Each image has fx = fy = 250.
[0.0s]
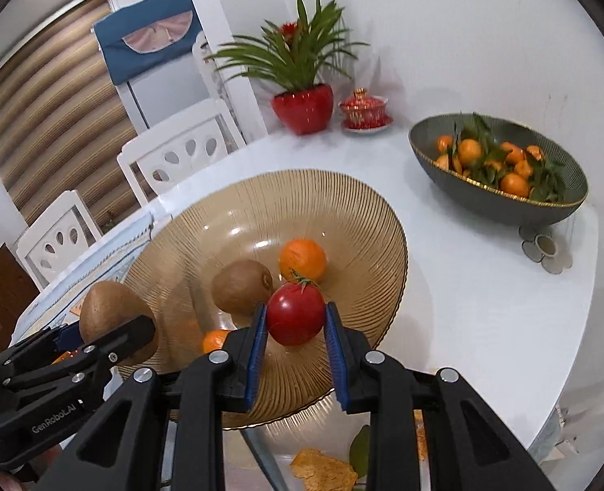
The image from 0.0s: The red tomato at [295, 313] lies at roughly 11 centimetres from the camera.
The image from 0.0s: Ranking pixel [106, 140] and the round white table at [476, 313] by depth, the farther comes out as pixel [106, 140].
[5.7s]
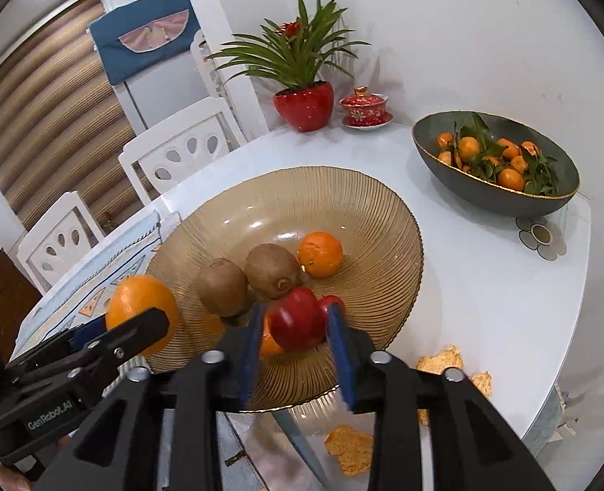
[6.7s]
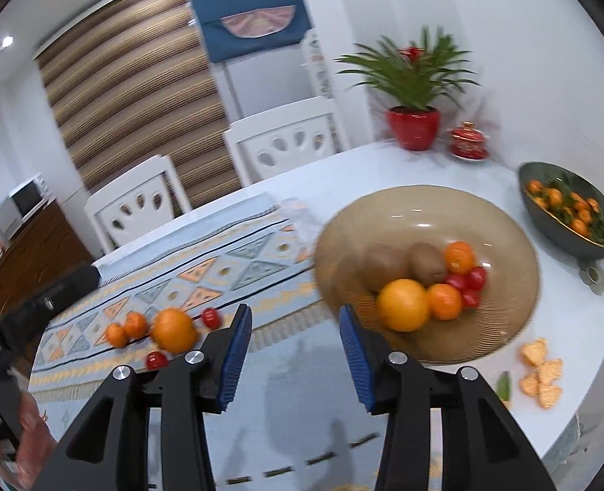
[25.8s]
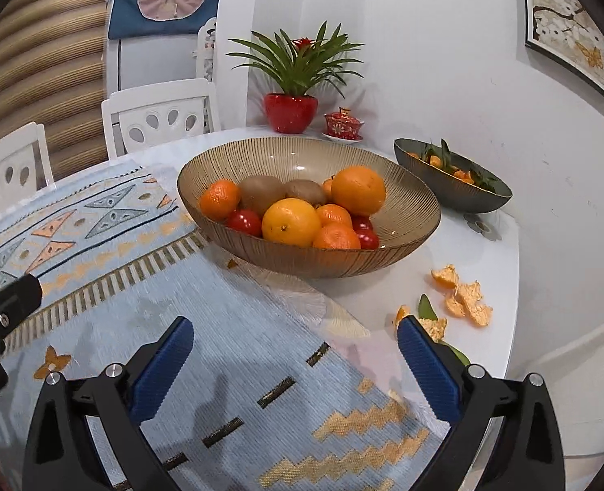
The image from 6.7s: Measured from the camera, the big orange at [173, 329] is 26 centimetres away.
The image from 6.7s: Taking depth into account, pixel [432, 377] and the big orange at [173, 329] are 29 centimetres apart.
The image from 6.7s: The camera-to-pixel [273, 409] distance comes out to 21 centimetres.
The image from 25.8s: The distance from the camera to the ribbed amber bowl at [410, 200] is 28 centimetres.
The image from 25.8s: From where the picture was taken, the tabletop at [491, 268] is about 28 centimetres away.
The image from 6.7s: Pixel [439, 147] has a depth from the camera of 62 centimetres.
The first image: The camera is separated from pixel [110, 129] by 122 centimetres.
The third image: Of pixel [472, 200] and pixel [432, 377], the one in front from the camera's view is pixel [432, 377].
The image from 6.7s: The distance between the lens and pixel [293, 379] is 23 centimetres.
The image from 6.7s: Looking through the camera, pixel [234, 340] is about 9 centimetres away.
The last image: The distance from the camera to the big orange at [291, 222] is 22 centimetres.
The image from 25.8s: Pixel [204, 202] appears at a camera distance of 22 centimetres.
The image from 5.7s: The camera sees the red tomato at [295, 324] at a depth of 18 centimetres.
